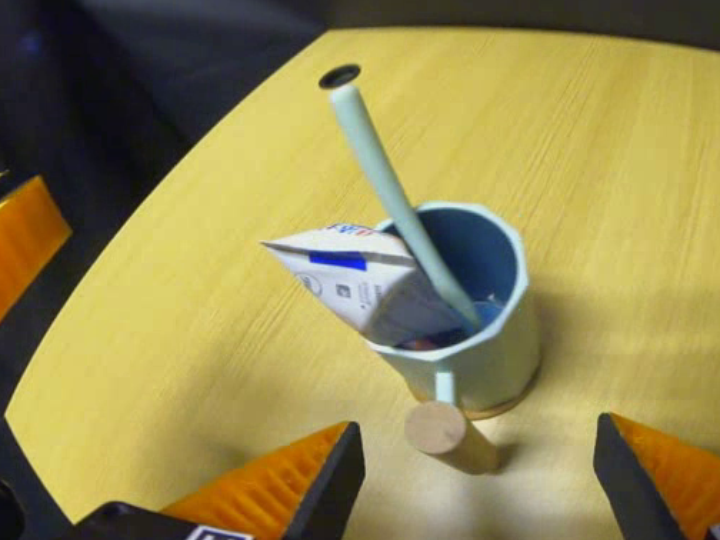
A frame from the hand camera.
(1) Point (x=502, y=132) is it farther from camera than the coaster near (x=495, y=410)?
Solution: yes
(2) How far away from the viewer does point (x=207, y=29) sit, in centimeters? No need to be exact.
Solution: Estimated at 54 centimeters.
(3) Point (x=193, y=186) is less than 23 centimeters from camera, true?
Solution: no
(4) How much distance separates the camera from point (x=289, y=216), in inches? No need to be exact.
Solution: Approximately 15 inches.
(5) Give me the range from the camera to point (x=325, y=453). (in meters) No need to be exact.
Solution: Close to 0.13 meters.
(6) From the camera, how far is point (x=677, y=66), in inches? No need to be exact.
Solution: It's about 13 inches away.
